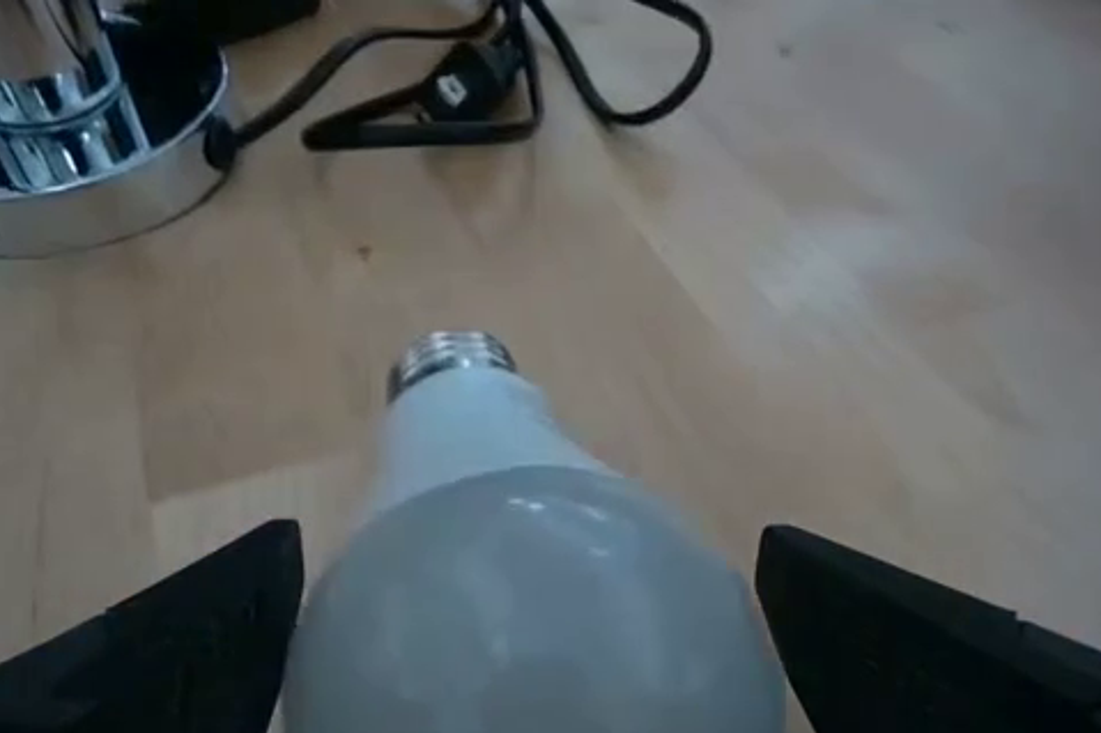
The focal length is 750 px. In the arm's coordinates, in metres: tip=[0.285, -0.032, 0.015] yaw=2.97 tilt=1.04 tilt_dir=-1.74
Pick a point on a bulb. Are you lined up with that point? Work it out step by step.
Bulb: pixel (520, 614)
Spot straight below the gripper: (533, 546)
Error right in the image ~ -0.004 m
Error up in the image ~ -0.020 m
Image right, in the arm's axes = (cos(yaw), sin(yaw)) = (cos(2.97), sin(2.97)) = (-0.985, 0.171)
Image up, in the arm's axes = (-sin(yaw), cos(yaw)) = (-0.171, -0.985)
Move = error right * image right + error up * image up = -0.004 * (-0.985, 0.171) + (-0.020) * (-0.171, -0.985) = (0.007, 0.019) m
Target = tip + move = (0.285, -0.032) + (0.007, 0.019) = (0.292, -0.013) m
Length of the move = sqrt(0.007**2 + 0.019**2) = 0.02025 m
Lined up (within 0.02 m)? 0.02025 >= 0.02, so no
